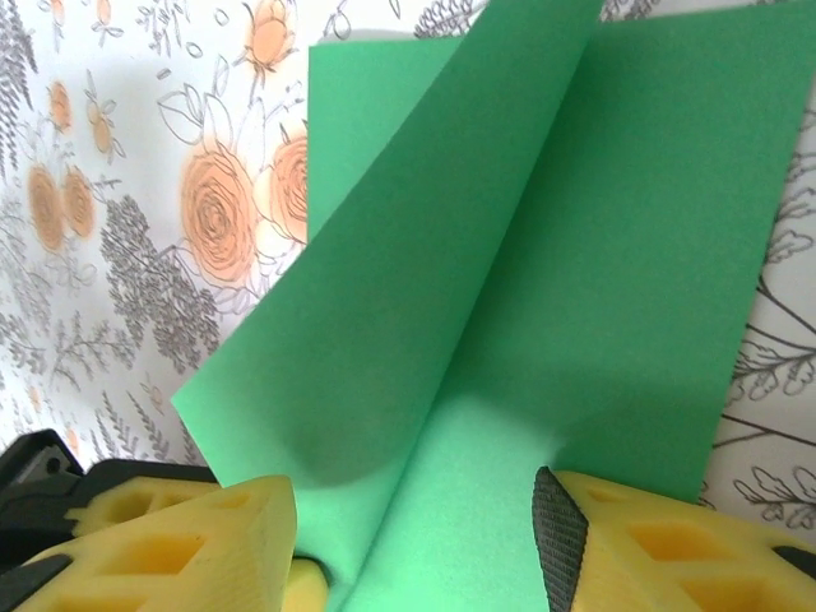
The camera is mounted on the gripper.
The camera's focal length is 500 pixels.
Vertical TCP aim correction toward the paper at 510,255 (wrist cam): up
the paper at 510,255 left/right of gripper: right
